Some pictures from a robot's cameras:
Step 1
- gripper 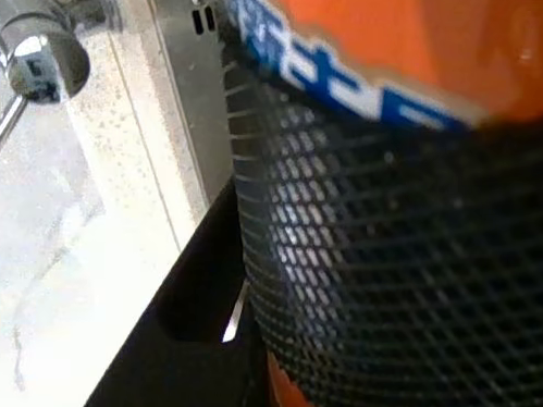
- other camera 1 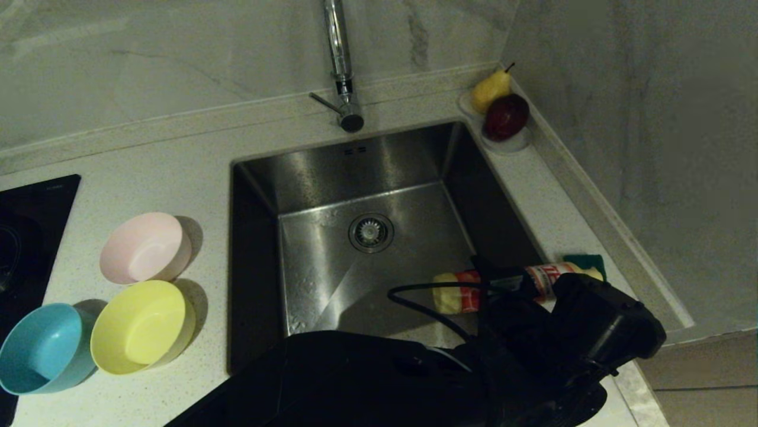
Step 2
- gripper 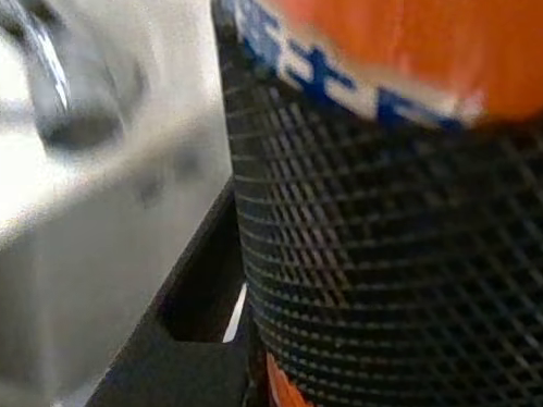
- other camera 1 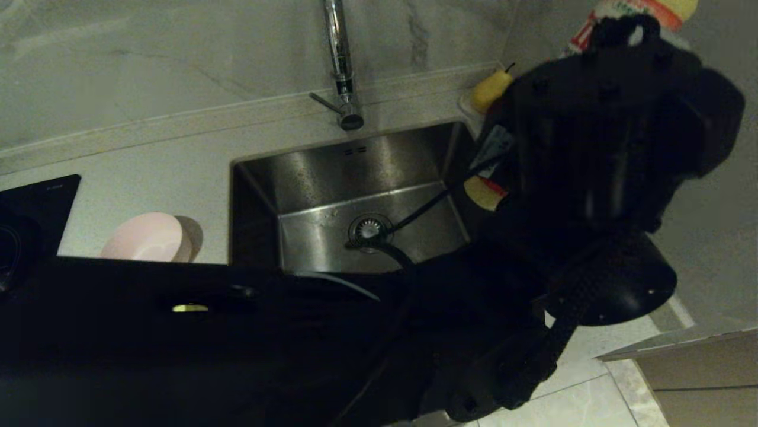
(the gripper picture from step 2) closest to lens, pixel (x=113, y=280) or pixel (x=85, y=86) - Pixel (x=85, y=86).
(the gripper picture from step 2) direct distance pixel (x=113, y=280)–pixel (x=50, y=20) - 8.6 inches.
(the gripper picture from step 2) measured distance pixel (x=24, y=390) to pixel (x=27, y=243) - 7.1 inches.
